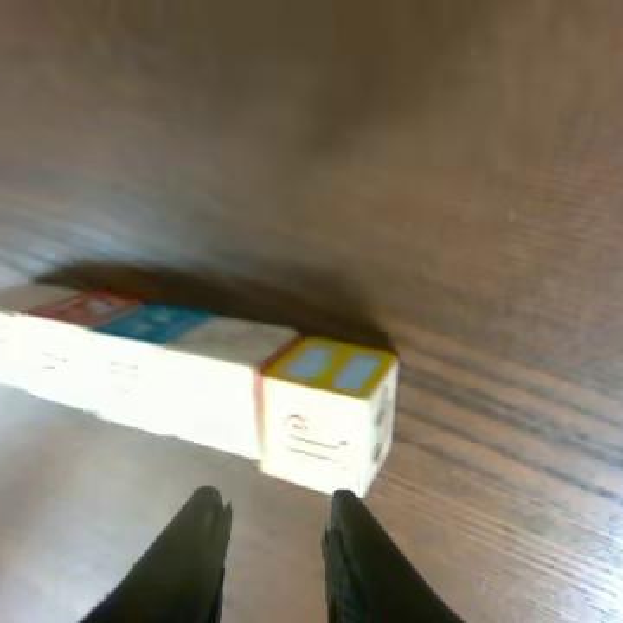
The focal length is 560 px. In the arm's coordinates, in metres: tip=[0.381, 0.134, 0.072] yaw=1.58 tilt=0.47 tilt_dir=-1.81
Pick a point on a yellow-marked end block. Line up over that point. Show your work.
Yellow-marked end block: pixel (329, 381)
Where the gripper would land: (369, 386)
Gap right in the image ≈ -0.011 m
Gap up in the image ≈ -0.001 m
Image right, in the arm's axes = (cos(yaw), sin(yaw)) = (cos(1.58), sin(1.58)) = (-0.009, 1.000)
Image up, in the arm's axes = (-sin(yaw), cos(yaw)) = (-1.000, -0.009)
Move = gap right · image right + gap up · image up = -0.011 · (-0.009, 1.000) + (-0.001) · (-1.000, -0.009) = (0.001, -0.011) m
Goal = tip + move = (0.381, 0.134) + (0.001, -0.011) = (0.382, 0.123) m
Length of the move = √(0.001² + (-0.011)²) = 0.011 m
Lined up to begin with (within 0.02 m)? 0.011 < 0.02, so yes
